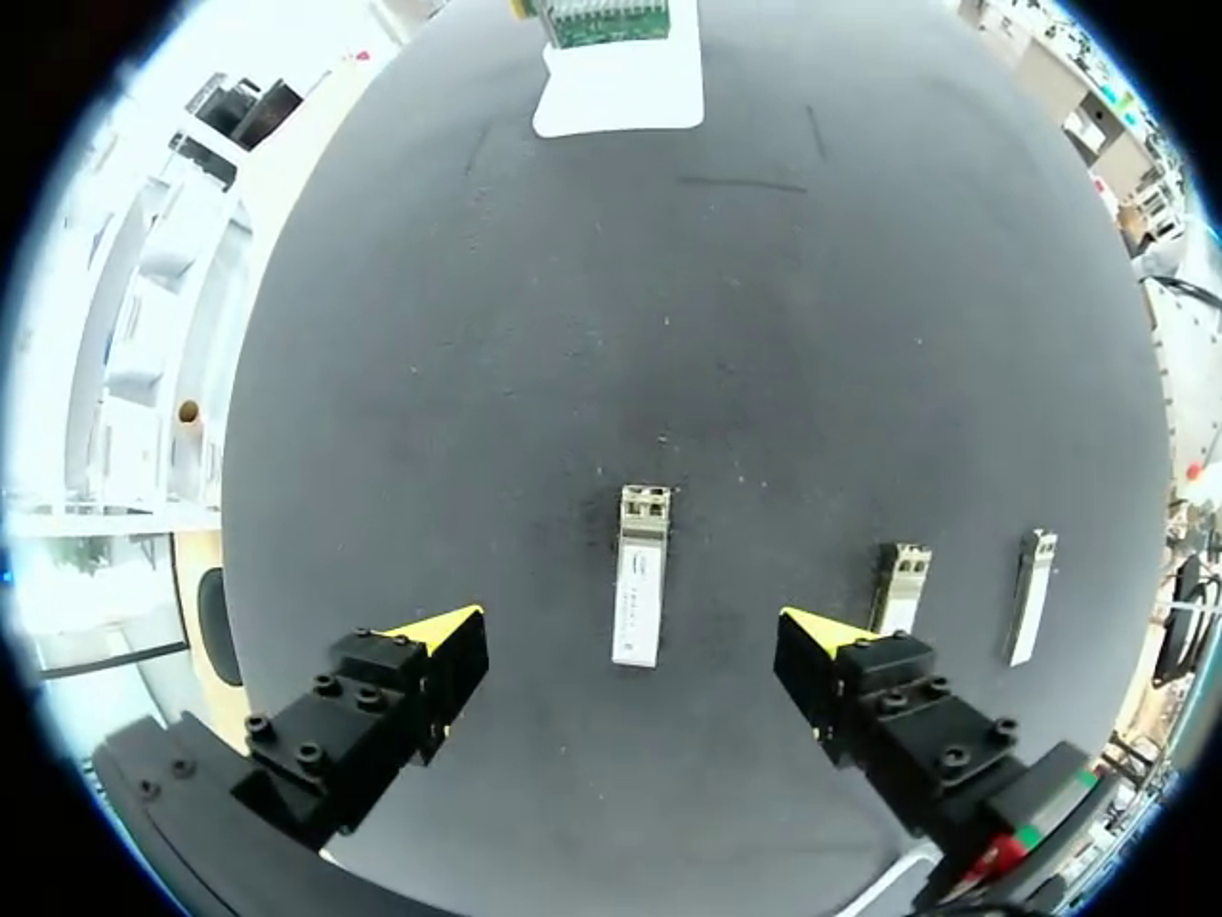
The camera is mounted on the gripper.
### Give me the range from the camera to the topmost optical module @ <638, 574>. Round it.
Close to 12cm.

